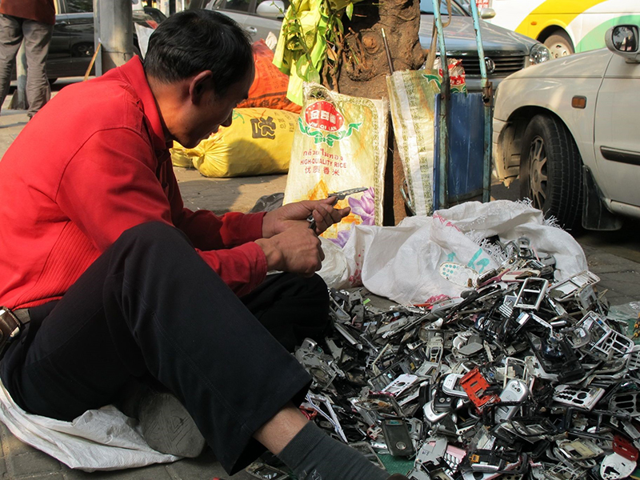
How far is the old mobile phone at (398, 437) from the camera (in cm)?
207.4
